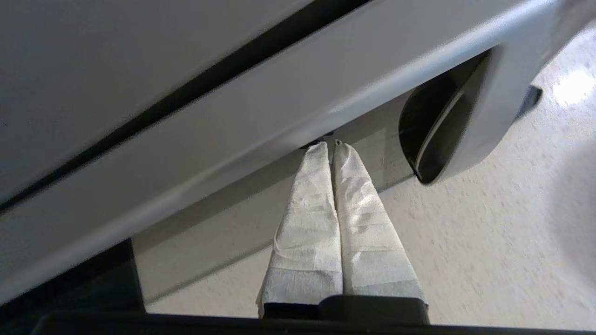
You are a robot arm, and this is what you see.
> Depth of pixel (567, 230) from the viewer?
12.4 in
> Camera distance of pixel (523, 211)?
12.9 in
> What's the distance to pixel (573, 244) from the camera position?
12.2 in
